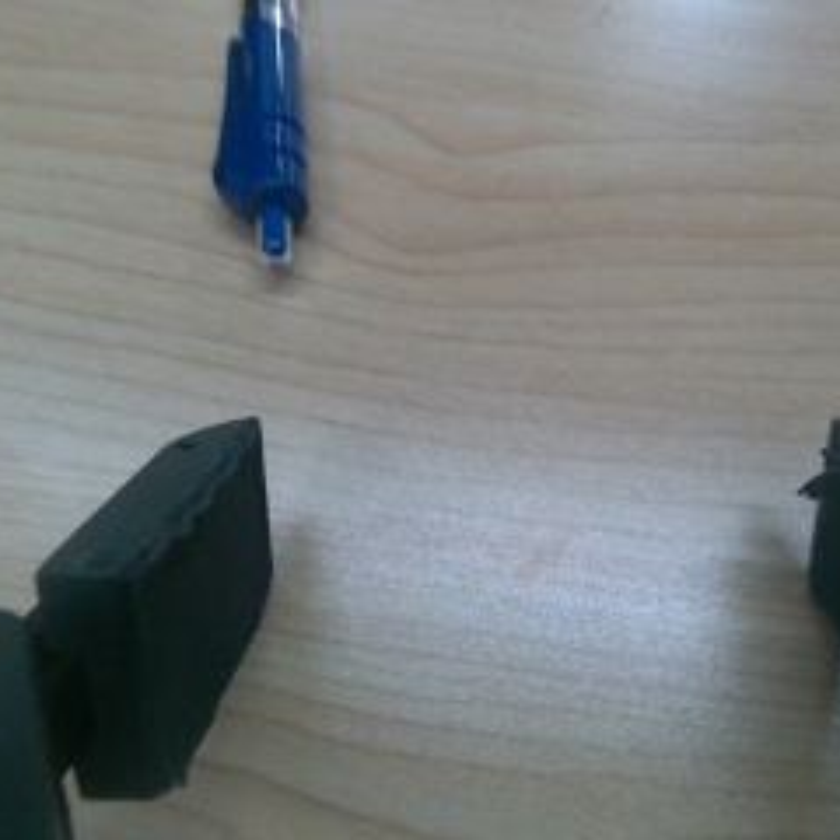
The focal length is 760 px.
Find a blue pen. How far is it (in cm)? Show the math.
Pixel: (260, 138)
Edge pixels: (222, 134), (302, 134)
Size in the image = 302 − 222 = 80 px
Physical size ≈ 1.5 cm
Distance = focal length × physical size / size in the image = 760 × 1.5 / 80 = 14.2 cm
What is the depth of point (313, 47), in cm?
15.9
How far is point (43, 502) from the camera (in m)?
0.114
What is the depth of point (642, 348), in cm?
12.6
